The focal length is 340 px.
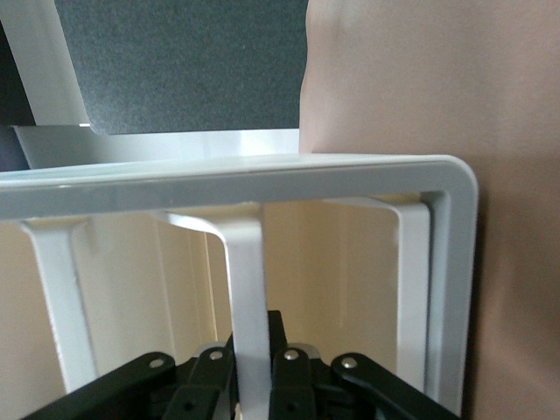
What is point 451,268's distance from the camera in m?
0.129

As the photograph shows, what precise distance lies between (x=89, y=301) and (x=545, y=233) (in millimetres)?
159

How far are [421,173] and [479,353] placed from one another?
3.17 inches

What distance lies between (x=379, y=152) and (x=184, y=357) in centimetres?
22.5

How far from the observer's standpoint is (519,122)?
111 millimetres

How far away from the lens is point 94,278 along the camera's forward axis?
0.134 meters

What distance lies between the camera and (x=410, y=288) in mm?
137

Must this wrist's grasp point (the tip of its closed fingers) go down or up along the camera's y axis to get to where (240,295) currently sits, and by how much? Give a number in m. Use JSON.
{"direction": "up", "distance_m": 0.034}

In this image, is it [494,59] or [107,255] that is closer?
[494,59]

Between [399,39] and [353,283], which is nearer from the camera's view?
[399,39]

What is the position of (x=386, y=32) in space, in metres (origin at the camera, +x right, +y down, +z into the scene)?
(0.065, -0.113, 0.210)

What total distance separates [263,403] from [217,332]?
0.778 ft

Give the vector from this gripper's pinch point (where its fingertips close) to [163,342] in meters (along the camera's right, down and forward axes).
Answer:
(-0.070, 0.024, 0.061)

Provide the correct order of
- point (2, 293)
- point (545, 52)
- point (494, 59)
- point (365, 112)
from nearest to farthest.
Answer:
point (545, 52) < point (494, 59) < point (2, 293) < point (365, 112)

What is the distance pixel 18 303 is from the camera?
17.8 centimetres

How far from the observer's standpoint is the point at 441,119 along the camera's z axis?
0.156 metres

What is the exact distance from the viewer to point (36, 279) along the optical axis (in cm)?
18.1

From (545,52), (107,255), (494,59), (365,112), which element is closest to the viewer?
(545,52)

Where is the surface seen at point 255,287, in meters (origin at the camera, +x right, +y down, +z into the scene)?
(-0.010, 0.026, 0.119)

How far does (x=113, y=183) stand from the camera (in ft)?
0.338

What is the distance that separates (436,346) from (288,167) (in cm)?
9.6

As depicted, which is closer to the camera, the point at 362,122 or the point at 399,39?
the point at 399,39

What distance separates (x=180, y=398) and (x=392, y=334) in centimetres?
12.2

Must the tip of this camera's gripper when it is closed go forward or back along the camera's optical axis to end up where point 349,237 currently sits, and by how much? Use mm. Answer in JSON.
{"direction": "forward", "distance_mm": 112}

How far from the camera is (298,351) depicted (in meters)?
0.121

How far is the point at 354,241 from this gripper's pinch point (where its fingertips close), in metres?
0.126

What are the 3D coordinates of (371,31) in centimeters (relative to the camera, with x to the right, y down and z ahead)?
(6.2, -12.7, 23.4)
